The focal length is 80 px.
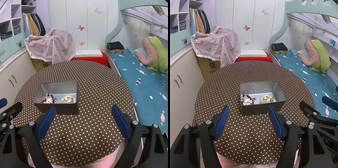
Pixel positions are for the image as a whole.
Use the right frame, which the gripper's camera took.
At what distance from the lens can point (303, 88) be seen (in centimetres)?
37.8

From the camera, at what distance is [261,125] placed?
0.770 feet

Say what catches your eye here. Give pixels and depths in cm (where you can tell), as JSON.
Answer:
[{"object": "teal sheet", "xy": [307, 77], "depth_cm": 97.3}, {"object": "open rectangular metal tin", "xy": [262, 98], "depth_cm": 30.8}, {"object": "red stool", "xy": [253, 59]}, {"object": "dark red bead bracelet", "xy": [247, 100]}, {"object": "round counter", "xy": [236, 129], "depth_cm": 21.9}]

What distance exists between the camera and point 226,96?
1.026 feet

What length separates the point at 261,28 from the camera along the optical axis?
1.337m

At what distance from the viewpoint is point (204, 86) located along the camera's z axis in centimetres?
34.3

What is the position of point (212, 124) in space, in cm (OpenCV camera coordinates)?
(-4.2, 4.1, 6.6)

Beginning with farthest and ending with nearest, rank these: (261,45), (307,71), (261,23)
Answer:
(261,45) → (261,23) → (307,71)

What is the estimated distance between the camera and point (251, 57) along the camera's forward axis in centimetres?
142.6

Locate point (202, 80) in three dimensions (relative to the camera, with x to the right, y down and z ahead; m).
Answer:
(-0.817, -0.067, 1.071)

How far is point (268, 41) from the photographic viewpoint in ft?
5.102

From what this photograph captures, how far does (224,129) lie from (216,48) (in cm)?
90.2

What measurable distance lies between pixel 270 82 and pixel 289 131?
0.798 ft

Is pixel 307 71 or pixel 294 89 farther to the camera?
pixel 307 71

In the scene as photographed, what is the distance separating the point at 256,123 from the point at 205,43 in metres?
1.015

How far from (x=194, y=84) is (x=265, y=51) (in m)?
1.554

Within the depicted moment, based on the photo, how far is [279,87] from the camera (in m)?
0.281

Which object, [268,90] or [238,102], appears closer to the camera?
[238,102]
